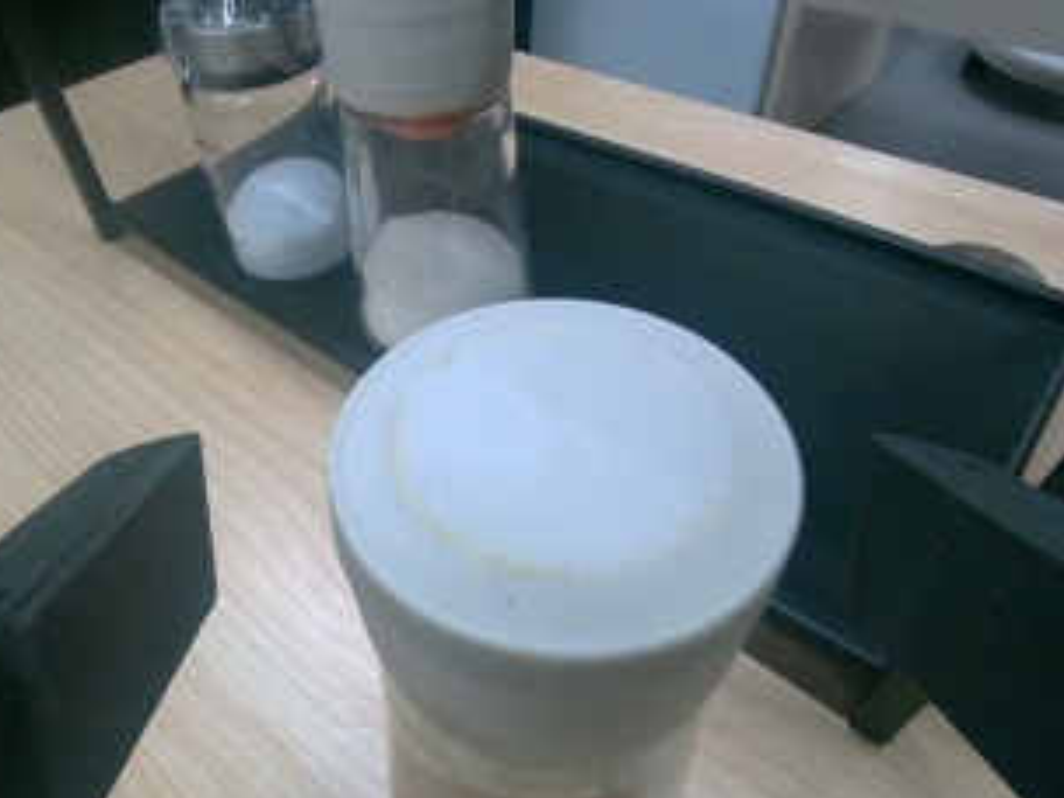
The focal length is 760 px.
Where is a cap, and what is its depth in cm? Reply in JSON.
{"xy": [565, 481], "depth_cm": 9.9}
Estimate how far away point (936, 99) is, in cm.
190.9
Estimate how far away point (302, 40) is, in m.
0.29
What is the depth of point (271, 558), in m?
0.27
